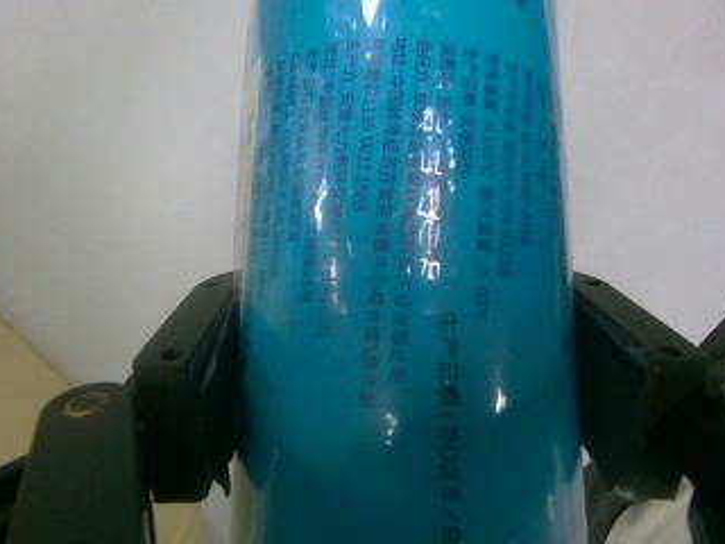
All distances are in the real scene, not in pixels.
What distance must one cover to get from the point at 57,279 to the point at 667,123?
0.356 meters

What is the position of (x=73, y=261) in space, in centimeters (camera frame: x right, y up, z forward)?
(-14.8, 0.5, 24.7)

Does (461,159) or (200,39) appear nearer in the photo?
(461,159)

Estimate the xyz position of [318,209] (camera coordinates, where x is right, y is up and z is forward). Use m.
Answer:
(-0.006, 0.008, 0.067)

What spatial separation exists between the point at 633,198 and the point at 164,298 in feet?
0.902

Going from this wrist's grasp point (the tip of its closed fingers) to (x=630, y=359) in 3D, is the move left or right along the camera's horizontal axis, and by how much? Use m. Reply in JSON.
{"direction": "right", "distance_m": 0.030}

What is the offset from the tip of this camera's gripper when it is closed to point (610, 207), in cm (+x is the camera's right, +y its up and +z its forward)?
(14.0, 4.6, 18.1)

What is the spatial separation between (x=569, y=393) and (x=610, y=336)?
0.033 feet

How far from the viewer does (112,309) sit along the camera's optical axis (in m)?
0.251

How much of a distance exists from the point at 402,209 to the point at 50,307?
0.807 feet

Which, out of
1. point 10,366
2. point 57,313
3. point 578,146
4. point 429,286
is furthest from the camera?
point 578,146

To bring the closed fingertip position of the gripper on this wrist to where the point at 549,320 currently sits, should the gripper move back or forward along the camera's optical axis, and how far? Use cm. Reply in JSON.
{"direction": "back", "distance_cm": 4.4}

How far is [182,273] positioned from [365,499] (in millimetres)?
218

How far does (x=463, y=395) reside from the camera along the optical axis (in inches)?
2.48

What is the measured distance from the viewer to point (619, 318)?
0.074 m

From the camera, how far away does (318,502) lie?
0.064 meters

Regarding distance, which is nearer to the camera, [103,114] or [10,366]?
[10,366]

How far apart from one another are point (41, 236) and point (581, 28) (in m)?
0.320

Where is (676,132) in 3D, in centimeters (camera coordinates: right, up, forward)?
(19.0, 8.4, 30.1)

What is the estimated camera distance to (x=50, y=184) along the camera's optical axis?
9.63 inches

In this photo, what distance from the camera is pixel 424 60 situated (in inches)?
2.67

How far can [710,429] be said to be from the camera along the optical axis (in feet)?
0.207

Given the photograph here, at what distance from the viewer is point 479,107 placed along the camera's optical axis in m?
0.068

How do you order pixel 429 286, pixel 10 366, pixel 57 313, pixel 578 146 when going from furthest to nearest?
pixel 578 146, pixel 57 313, pixel 10 366, pixel 429 286

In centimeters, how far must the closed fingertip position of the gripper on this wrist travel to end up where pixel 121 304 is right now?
19.1

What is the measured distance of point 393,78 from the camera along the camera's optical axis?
0.068m

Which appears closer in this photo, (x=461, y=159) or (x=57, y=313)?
(x=461, y=159)
